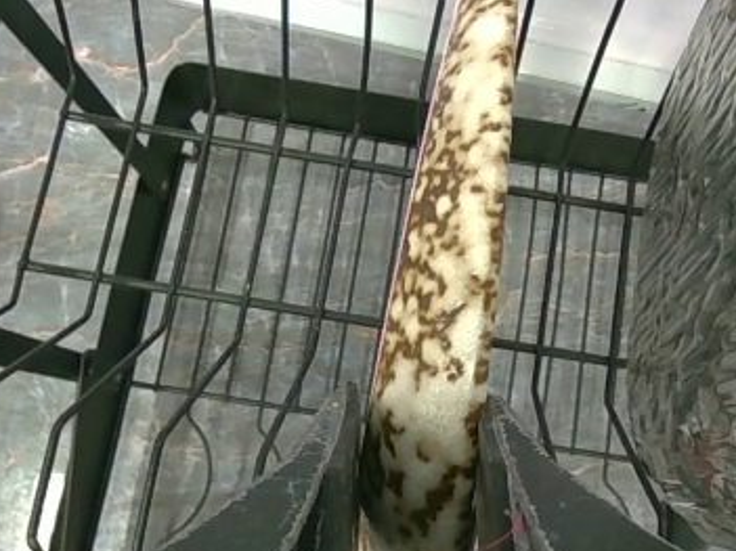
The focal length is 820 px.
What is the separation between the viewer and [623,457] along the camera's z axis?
0.41m

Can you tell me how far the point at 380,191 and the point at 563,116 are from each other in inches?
4.68

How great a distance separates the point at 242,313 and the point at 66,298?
10.0 centimetres

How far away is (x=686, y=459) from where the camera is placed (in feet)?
0.53

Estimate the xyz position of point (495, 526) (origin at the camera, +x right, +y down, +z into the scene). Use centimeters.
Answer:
(1.5, 3.0, 9.4)

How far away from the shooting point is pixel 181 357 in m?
0.45

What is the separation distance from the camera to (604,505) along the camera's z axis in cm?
9.1

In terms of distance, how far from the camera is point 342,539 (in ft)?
0.28

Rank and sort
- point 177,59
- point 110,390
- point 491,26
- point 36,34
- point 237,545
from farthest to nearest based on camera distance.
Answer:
point 177,59 → point 110,390 → point 36,34 → point 491,26 → point 237,545

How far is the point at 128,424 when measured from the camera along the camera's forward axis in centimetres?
43.8

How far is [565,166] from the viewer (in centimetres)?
41.8

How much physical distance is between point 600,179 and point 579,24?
9.1 centimetres

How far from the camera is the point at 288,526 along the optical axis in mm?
88

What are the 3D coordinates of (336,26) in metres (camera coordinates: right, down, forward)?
(-0.018, -0.147, 0.489)

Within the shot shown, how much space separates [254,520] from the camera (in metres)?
0.09

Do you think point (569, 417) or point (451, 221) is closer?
point (451, 221)

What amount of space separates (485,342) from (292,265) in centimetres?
32.3

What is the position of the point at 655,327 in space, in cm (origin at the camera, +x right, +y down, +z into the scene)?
(7.1, 1.3, 19.7)

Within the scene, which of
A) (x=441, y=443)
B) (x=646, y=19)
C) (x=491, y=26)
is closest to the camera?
(x=441, y=443)

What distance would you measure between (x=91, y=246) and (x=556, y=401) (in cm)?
26.6

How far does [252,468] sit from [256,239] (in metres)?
0.12

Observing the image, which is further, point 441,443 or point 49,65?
point 49,65

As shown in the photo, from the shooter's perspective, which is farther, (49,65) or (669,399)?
(49,65)
